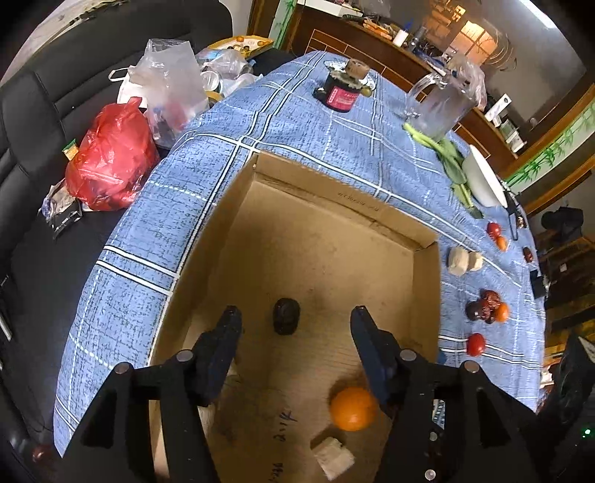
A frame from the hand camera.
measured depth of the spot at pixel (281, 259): 18.7 centimetres
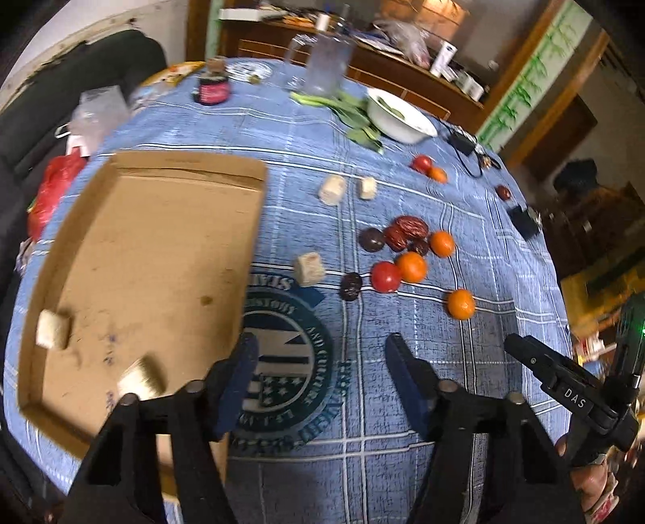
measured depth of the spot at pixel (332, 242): 25.3 centimetres
